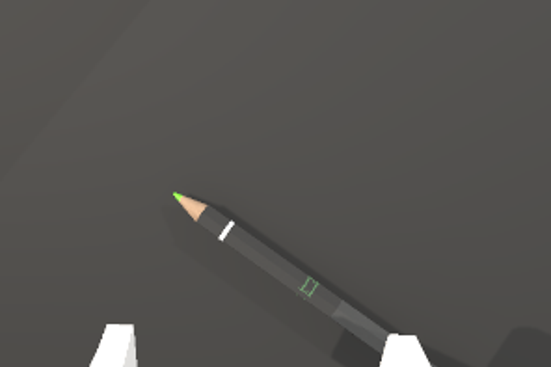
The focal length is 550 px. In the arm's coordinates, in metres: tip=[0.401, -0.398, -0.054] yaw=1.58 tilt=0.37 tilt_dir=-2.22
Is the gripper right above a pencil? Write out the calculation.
Pencil: at (334, 306)
Where the gripper would land: (291, 284)
Error right in the image ≈ 0.014 m
Error up in the image ≈ -0.002 m
Image right, in the arm's axes = (cos(yaw), sin(yaw)) = (cos(1.58), sin(1.58)) = (-0.009, 1.000)
Image up, in the arm's axes = (-sin(yaw), cos(yaw)) = (-1.000, -0.009)
Move = error right · image right + error up · image up = 0.014 · (-0.009, 1.000) + (-0.002) · (-1.000, -0.009) = (0.002, 0.014) m
Goal = tip + move = (0.401, -0.398) + (0.002, 0.014) = (0.403, -0.384) m
Length of the move = √(0.002² + 0.014²) = 0.014 m
Lined up (within 0.02 m)? 0.014 < 0.02, so yes
